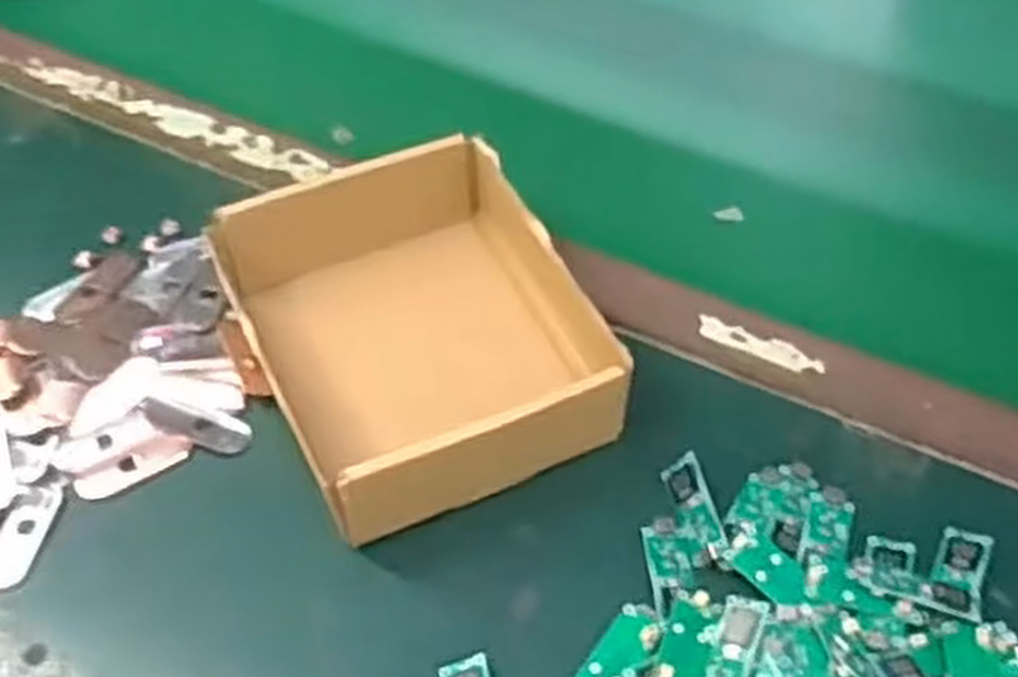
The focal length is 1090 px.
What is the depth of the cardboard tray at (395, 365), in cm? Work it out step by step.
Opposite edges: (354, 164), (501, 494)
Physical size ≈ 16.7 cm
Size in the image = √((501 - 354)² + (494 - 164)²) = 361 px
Distance = focal length × physical size / size in the image = 1090 × 16.7 / 361 = 50.4 cm
